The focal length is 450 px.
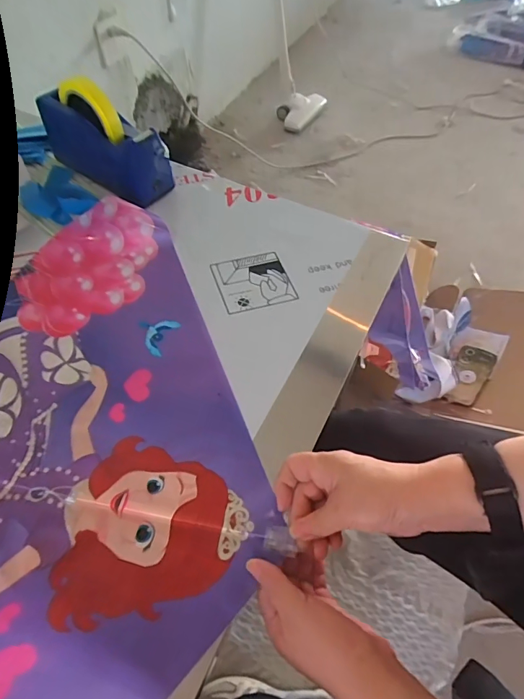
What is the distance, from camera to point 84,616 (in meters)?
0.360

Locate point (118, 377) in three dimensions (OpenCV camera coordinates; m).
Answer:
(-0.159, 0.031, 0.491)

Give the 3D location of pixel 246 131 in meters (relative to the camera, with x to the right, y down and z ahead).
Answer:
(-0.054, -0.755, 1.540)

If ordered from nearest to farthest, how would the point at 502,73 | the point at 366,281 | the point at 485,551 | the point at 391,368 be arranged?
the point at 485,551
the point at 366,281
the point at 391,368
the point at 502,73

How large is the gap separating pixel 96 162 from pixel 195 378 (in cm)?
36.8

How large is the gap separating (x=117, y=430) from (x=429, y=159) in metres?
1.458

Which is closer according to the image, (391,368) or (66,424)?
(66,424)

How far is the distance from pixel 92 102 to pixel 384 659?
2.252ft

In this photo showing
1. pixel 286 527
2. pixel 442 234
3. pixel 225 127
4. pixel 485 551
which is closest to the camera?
pixel 485 551

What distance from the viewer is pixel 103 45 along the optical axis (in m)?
1.010

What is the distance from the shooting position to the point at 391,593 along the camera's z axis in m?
0.760

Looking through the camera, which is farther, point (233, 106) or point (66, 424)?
point (233, 106)

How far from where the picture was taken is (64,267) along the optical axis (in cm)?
58.3

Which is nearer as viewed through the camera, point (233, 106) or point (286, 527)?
point (286, 527)

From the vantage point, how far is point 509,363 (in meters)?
1.010

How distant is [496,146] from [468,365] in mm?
949

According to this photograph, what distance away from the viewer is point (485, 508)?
1.063 ft

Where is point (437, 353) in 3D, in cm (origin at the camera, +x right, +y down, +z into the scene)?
(39.7, 0.9, 100.6)

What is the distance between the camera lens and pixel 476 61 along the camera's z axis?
1.810 metres

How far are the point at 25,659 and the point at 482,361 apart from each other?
3.217ft

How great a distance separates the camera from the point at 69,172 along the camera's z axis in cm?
68.7

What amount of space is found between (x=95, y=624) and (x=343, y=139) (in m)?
1.554

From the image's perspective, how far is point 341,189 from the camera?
4.599ft
